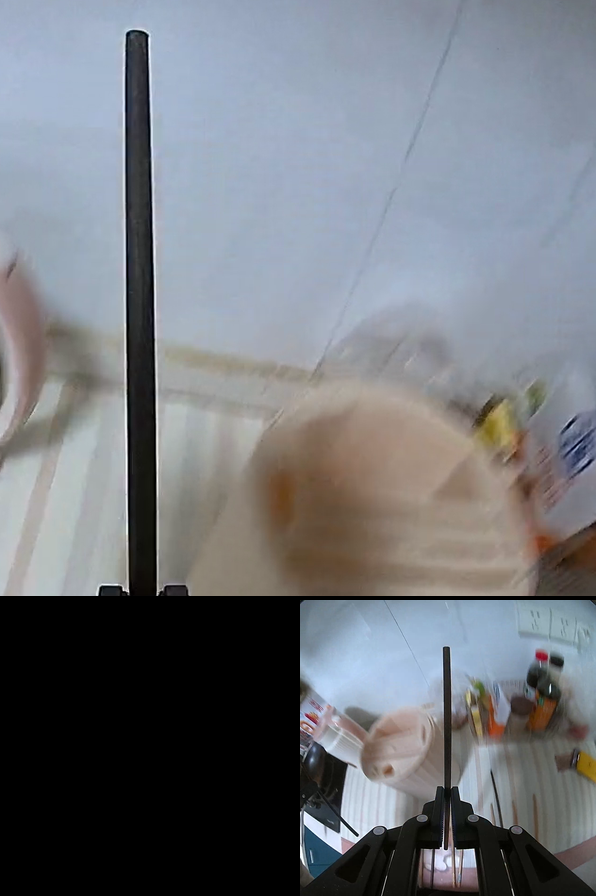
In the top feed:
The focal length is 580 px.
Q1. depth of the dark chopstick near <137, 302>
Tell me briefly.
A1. Around 11.2 cm.

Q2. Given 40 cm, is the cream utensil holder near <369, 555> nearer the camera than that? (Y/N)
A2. Y

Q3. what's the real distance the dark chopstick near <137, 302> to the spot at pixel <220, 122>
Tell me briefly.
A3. 28.1 cm

